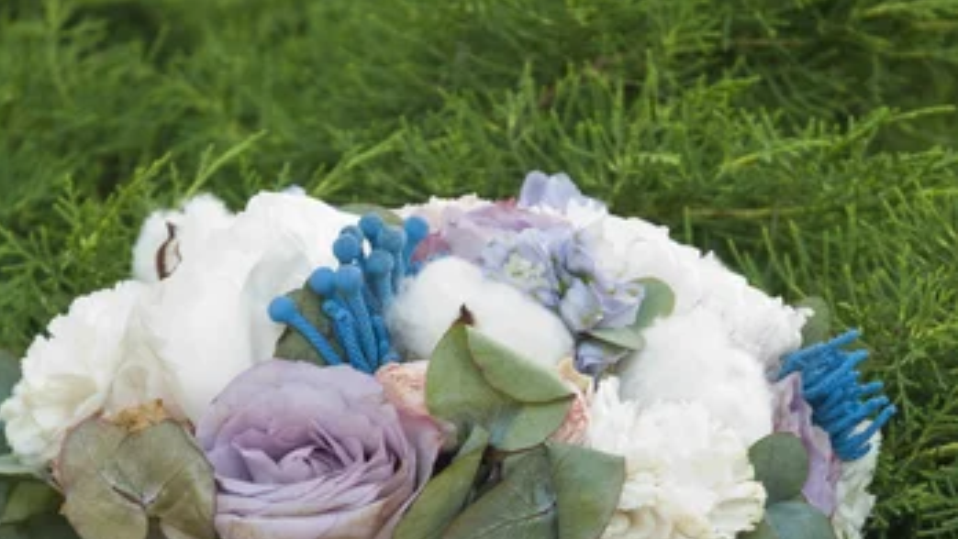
[request] What's nearer the camera in this picture, the spot at pixel column 557, row 45 or the white carnation located at column 667, row 501? Format: JSON
[reply] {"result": "white carnation located at column 667, row 501"}
[request] Can you tell if the spot at pixel column 874, row 34 is closer to the camera than the spot at pixel column 725, row 523? Format: JSON
[reply] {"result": false}
[request] How far from the spot at pixel column 725, row 523 is the green leaf located at column 436, row 518? In inches, please. Format: JSON
[reply] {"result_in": 3}
[request] At what distance from the camera does the purple rose located at column 312, row 463 appear? In inches, please. Format: JSON
[reply] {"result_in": 29}
[request] Could you tell me how far apart the purple rose located at column 312, row 463 and the white carnation located at column 667, row 501 really are? In inches, please. Format: JSON
[reply] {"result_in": 4}
[request] Given 60 inches, is the spot at pixel column 433, row 235 nearer the camera than that? Format: JSON
[reply] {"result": true}
[request] What's the depth to the green leaf located at column 436, row 518? In inches, please. Format: JSON
[reply] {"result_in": 29}
[request] Distance, the spot at pixel column 874, row 34 to the spot at pixel column 433, row 235? In inches, please. Format: JSON
[reply] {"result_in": 11}
